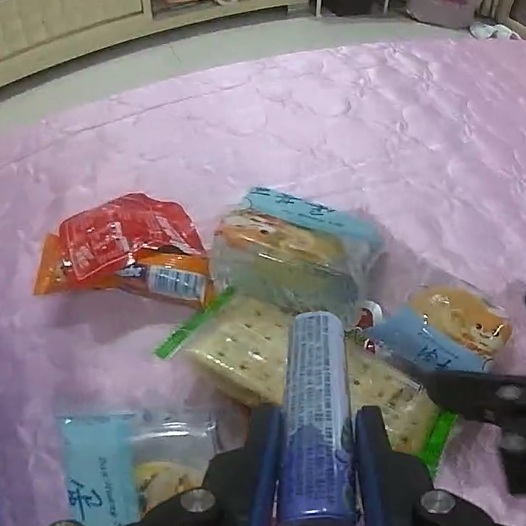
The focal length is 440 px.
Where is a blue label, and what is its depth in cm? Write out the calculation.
Position in the image: (305, 213)
Opposite edges: (247, 195), (381, 237)
Span in the image = sqrt((381 - 247)^2 + (237 - 195)^2) = 140 px
Physical span ≈ 7.5 cm
Depth = focal length * physical span / span in the image = 440 * 7.5 / 140 = 23.6 cm
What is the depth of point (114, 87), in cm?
107.2
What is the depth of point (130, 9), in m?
1.100
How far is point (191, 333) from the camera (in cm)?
19.7
